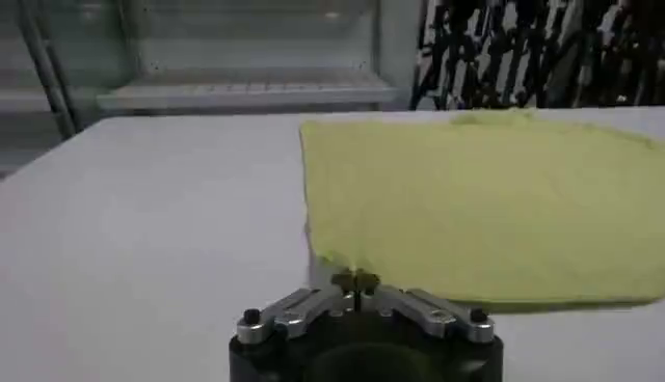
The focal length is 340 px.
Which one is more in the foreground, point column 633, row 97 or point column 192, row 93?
point column 192, row 93
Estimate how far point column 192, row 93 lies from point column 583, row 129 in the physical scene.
approximately 39.2 inches
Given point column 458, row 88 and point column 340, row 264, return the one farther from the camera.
point column 458, row 88
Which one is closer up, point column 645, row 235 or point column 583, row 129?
point column 645, row 235
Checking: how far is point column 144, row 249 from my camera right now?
approximately 11.2 inches
